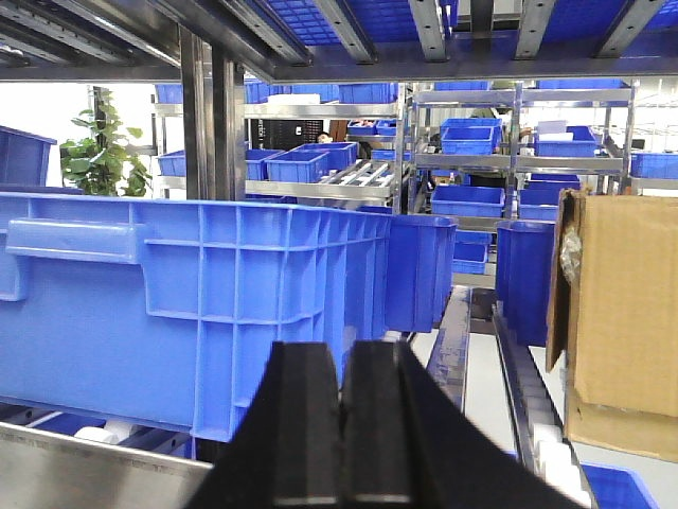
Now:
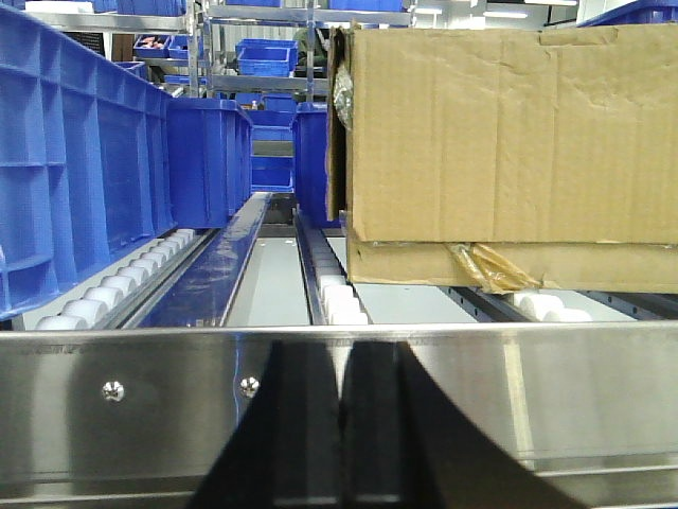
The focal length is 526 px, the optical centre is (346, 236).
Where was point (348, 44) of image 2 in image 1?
[578, 207]
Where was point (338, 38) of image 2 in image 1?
[567, 202]
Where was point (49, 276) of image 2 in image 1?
hidden
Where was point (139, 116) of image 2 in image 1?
[370, 243]
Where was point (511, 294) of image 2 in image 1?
out of view
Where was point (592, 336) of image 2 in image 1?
out of view
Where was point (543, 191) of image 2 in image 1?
out of view
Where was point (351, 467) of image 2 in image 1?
on the gripper
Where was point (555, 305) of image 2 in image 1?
out of view
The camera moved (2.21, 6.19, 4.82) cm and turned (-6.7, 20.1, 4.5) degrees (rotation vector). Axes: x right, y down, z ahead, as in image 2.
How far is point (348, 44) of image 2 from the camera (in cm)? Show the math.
Same point in image 1: (578, 207)
Lens distortion: small
Without the rotation = (578, 207) rotated by (6.7, -20.1, -4.5) degrees = (377, 139)
Shift in y = 139 − 44 = 95 px
Pixels from centre = 139 − 236 = -97 px
Depth = (focal length × move down − pixels from centre × move ahead) ÷ shift = (526 × 6.19 − (-97) × 4.82) ÷ 95 = (3255.94 − (-467.54)) ÷ 95 = 3723.48 ÷ 95 = 39.2 cm
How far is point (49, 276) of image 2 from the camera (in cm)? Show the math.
Same point in image 1: hidden, so can't triangulate
Depth by eye ≈ 30.9 cm
